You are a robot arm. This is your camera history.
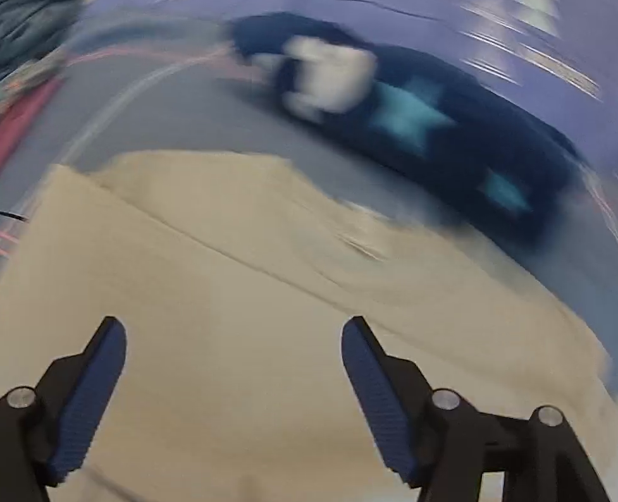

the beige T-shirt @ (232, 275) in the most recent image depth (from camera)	23.8 centimetres
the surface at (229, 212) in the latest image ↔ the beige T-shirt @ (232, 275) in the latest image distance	5.0 centimetres
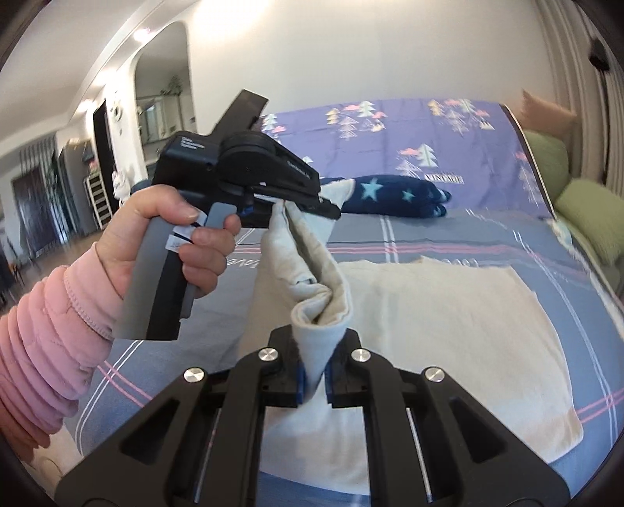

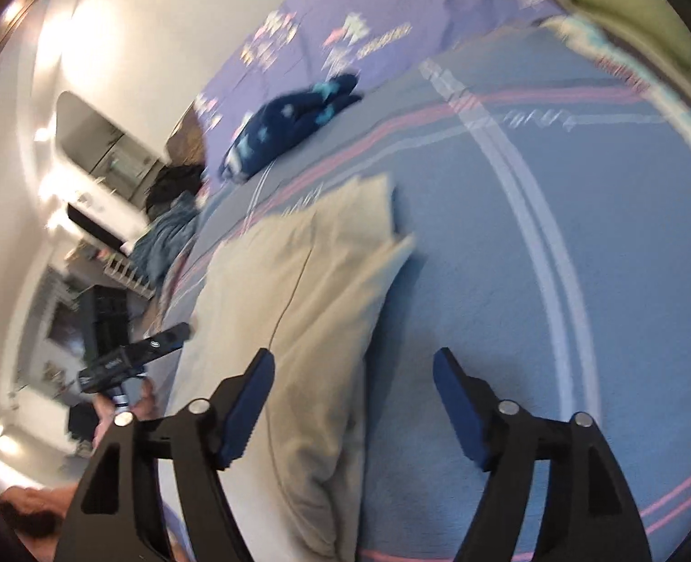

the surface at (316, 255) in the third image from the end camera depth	25.5 centimetres
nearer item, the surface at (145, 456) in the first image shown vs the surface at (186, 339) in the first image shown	the surface at (145, 456) in the first image shown
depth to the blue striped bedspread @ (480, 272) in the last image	13.6 centimetres
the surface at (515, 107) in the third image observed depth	18.3 centimetres
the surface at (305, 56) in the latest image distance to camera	71.2 centimetres
